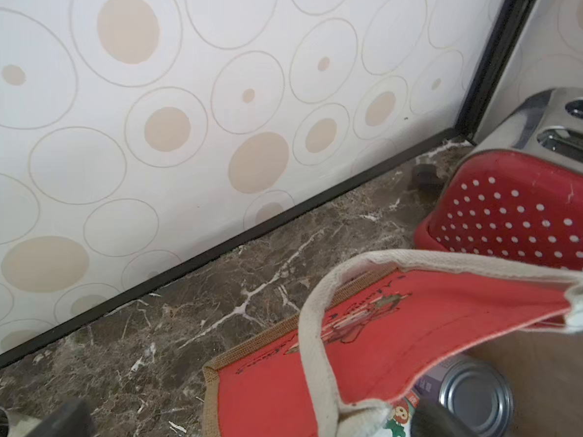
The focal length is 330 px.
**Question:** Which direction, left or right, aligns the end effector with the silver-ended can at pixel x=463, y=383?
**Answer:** Right.

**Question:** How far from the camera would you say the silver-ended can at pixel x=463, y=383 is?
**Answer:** 12.6 inches.

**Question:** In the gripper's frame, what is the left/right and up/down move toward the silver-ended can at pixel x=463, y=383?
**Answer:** 8.1 inches to the right; 7.1 inches down.

